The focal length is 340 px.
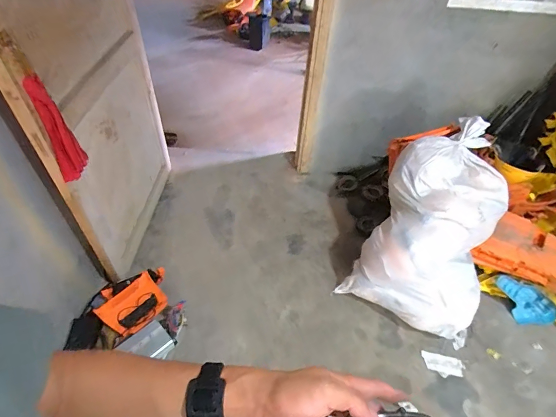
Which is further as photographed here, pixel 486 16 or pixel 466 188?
pixel 486 16

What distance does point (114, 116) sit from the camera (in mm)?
1315

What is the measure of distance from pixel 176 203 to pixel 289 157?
0.76 meters

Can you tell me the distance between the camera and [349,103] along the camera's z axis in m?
1.71

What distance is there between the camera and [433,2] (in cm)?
137.6

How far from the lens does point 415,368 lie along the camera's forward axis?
1360 mm

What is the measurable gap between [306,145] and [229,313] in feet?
3.31

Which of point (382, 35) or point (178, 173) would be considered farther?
point (178, 173)

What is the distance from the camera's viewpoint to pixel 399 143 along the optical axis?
1.51 m

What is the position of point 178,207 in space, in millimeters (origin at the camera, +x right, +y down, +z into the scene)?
(-562, -7, 1891)

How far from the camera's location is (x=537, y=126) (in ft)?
5.50

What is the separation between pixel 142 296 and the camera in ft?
4.64

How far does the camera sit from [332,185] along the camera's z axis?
2007mm

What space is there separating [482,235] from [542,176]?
23.26 inches

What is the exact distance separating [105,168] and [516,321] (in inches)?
74.74

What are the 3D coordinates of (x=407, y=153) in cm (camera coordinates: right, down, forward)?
(51.7, -21.8, 133.4)

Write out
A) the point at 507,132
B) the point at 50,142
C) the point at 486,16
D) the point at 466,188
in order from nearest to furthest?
1. the point at 50,142
2. the point at 466,188
3. the point at 486,16
4. the point at 507,132

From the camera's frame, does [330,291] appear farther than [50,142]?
Yes

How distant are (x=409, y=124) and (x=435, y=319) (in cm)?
98.6

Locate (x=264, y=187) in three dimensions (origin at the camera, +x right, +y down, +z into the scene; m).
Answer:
(-0.077, -0.123, 1.978)

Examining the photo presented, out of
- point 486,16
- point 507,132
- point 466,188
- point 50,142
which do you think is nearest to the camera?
point 50,142

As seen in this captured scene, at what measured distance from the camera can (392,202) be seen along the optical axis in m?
1.41

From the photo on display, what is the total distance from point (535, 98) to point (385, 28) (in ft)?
2.74
